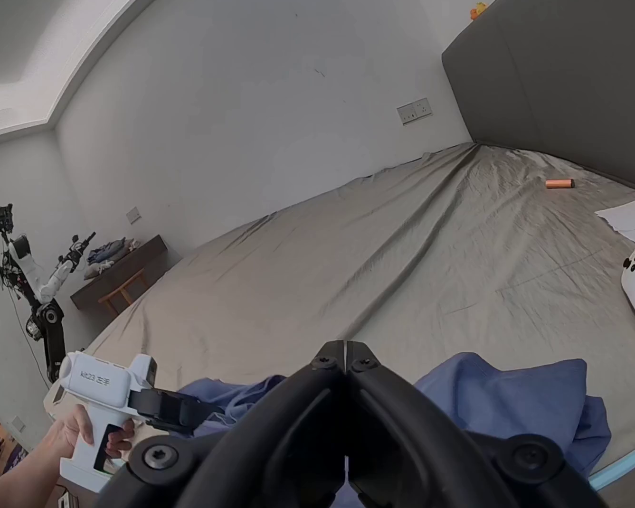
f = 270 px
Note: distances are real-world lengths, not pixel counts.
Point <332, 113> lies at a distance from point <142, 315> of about 1.36 m.
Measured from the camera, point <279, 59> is 1.23 m away.
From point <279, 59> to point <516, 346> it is 1.60 m.
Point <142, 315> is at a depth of 1.01 m.
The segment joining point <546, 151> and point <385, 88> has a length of 0.93 m.
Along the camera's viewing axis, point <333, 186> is 1.51 m out.
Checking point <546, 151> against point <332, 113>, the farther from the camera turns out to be point <332, 113>.
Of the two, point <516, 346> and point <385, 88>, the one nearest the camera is point <516, 346>.
